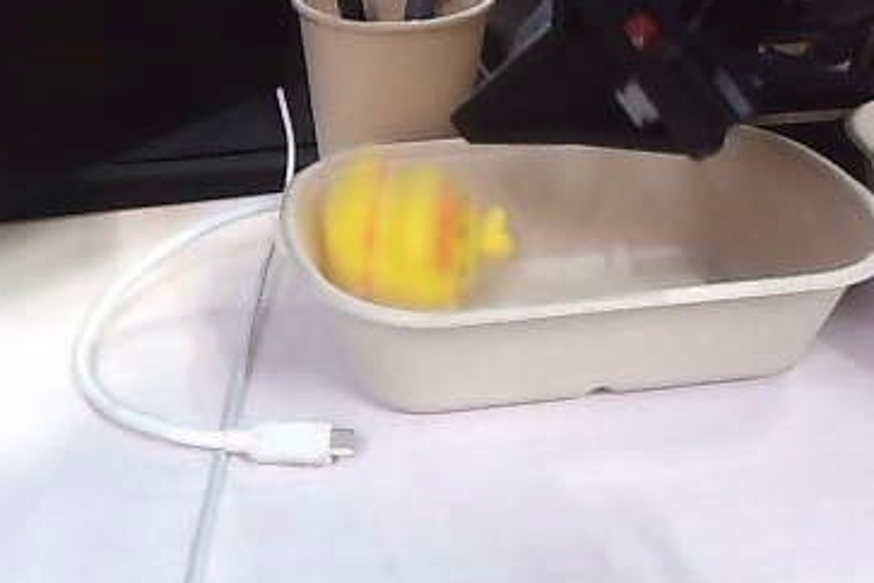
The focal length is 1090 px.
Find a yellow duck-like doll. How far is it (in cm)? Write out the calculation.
Location: (410, 230)
Edge pixels: (320, 216), (508, 256)
Apparent size = √((508 - 320)² + (256 - 216)²) = 192 px
Physical size ≈ 6.6 cm
Distance from the camera = focal length · physical size / apparent size = 1090 · 6.6 / 192 = 37.5 cm
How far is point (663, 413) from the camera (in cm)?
33.6
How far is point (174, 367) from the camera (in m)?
0.36
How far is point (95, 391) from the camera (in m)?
0.35
